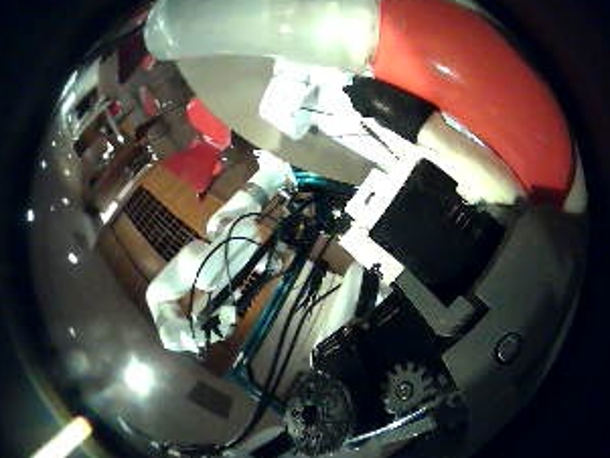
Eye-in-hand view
nearer to lens (point 266,232 / point 173,165) - point 173,165
camera-to-point 175,181 distance - 2.743 m
closest to lens, point 329,171 or point 262,296 - point 329,171
estimated depth of point 240,232 - 0.352 m
camera depth of point 258,195 - 0.449 m
